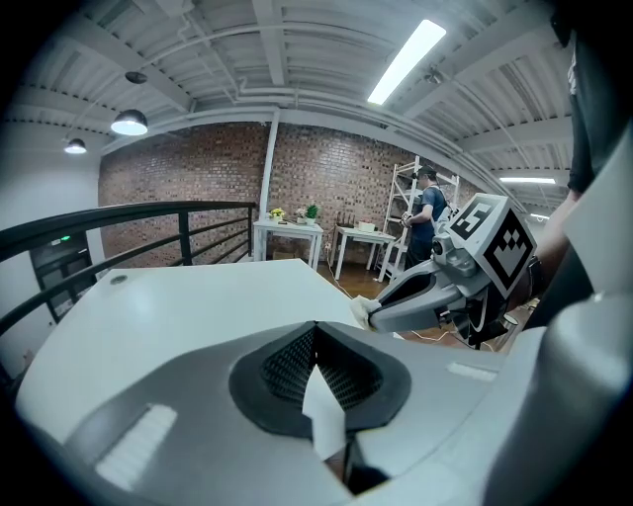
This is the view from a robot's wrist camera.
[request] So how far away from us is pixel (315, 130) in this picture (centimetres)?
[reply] 207.0 cm
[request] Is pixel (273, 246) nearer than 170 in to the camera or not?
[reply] Yes
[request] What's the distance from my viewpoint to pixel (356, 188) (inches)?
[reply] 94.8 in
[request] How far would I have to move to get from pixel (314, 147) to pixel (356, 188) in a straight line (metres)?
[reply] 0.984 m
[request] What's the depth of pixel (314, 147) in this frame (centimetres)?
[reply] 215.5 cm
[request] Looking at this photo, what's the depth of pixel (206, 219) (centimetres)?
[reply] 229.9 cm
